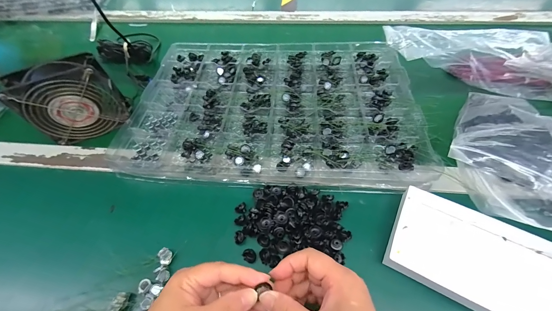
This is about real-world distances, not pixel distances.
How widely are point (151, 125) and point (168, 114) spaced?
0.109 ft

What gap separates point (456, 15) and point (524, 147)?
521mm

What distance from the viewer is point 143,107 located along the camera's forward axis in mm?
411

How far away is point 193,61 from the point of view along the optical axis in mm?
499

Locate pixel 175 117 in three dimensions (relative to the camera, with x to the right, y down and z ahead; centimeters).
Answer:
(-16.5, -6.2, 41.1)

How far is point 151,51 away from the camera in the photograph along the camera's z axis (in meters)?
0.544

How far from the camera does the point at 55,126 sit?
15.19 inches

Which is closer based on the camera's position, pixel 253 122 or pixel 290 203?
pixel 290 203

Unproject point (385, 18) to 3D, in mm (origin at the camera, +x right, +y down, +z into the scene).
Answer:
(263, -328, 598)

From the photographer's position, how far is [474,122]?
31.2 cm

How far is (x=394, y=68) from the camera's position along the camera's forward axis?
456 mm

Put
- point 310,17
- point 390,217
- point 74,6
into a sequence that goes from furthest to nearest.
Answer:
point 74,6
point 310,17
point 390,217

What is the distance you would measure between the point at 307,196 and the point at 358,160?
9.1 cm

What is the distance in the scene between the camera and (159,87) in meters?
0.452

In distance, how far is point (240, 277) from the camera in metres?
0.212

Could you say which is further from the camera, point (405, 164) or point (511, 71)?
point (511, 71)

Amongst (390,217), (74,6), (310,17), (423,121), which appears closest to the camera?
(390,217)

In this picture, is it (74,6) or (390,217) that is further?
(74,6)

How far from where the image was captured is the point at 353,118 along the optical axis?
0.392 meters

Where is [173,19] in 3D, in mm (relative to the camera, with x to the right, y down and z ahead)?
(-262, -349, 641)

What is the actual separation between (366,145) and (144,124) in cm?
34.2

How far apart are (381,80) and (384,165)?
0.591ft

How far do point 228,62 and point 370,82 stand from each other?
0.268 m
